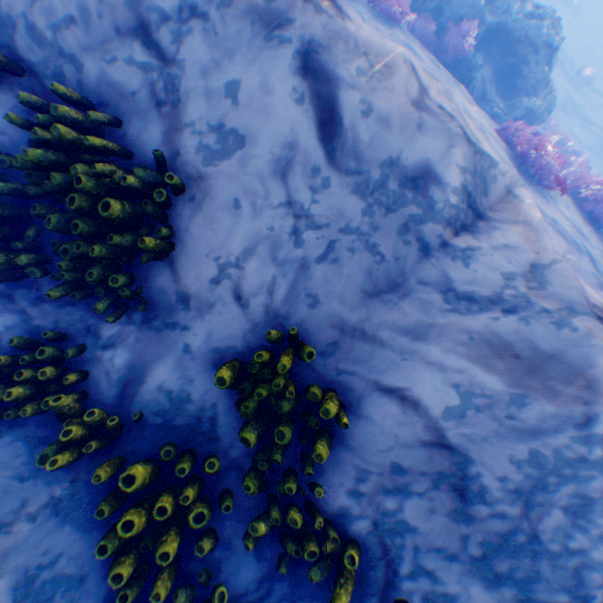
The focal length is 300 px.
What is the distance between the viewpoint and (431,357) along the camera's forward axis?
299cm

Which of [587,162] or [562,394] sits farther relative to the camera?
[587,162]

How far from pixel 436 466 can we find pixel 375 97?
3.69 metres

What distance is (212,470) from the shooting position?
2840mm

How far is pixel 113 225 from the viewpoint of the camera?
3.03 meters

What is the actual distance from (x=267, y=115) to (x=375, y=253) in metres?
1.78

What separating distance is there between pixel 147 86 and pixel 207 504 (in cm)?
421

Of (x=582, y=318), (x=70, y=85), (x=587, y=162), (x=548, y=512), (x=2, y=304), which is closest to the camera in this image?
(x=548, y=512)

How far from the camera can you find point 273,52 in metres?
3.02

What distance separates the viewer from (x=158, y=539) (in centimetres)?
263

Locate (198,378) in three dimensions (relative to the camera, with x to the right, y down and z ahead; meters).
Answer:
(-1.14, 0.85, 3.33)

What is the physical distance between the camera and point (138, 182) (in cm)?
301

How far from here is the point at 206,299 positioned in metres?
3.35

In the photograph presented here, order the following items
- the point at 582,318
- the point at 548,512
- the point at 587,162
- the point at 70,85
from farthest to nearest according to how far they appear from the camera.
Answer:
the point at 587,162 → the point at 70,85 → the point at 582,318 → the point at 548,512

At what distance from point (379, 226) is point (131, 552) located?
151 inches

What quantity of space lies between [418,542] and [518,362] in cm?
189

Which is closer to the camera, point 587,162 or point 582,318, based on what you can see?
point 582,318

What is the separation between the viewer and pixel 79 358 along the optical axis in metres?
3.39

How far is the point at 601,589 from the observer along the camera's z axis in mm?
2418

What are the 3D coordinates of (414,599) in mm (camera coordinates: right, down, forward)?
(1013, 2683, 2713)

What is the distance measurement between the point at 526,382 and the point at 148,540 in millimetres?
3728

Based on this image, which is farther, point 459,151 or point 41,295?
point 41,295

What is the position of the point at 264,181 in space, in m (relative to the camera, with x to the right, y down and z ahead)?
(-0.38, -1.23, 3.09)
